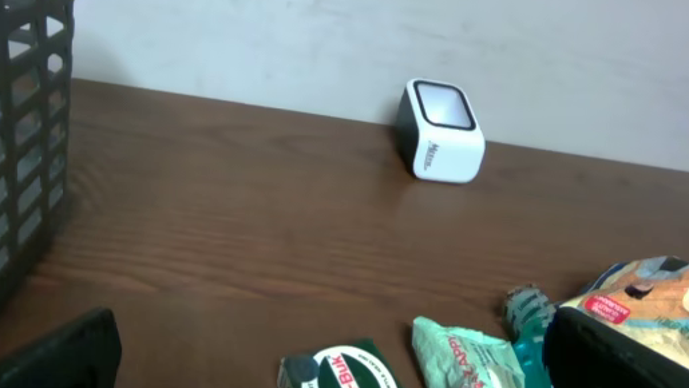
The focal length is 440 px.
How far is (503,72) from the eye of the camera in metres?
0.620

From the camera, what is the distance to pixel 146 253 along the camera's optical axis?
327 mm

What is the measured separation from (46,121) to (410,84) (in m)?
0.406

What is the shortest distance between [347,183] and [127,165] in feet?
0.730

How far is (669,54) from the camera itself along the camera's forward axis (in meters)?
0.644

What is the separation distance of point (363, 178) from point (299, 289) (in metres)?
0.193

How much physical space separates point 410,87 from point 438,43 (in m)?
0.092

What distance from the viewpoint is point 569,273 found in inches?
17.09

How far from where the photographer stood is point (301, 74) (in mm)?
577

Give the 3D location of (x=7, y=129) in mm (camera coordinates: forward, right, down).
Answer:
(200, -161, -31)

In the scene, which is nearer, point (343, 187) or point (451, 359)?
point (451, 359)

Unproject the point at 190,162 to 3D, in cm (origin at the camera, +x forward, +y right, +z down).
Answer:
(44.2, -15.8, -3.2)

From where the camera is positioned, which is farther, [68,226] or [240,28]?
[240,28]

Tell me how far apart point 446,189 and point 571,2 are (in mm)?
316

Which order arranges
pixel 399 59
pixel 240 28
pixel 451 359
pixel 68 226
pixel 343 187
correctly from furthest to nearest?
pixel 399 59, pixel 240 28, pixel 343 187, pixel 68 226, pixel 451 359

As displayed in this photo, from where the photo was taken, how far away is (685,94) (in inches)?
27.16

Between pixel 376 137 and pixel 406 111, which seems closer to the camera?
pixel 406 111

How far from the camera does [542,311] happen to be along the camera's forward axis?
32.8cm

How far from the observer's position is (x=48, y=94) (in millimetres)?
238

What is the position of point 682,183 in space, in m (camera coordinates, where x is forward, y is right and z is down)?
(0.721, 0.556, -0.017)

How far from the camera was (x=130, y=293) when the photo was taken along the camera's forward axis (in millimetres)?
294

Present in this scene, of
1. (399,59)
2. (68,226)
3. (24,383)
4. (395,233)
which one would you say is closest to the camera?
(24,383)

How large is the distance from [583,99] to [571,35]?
0.362 feet
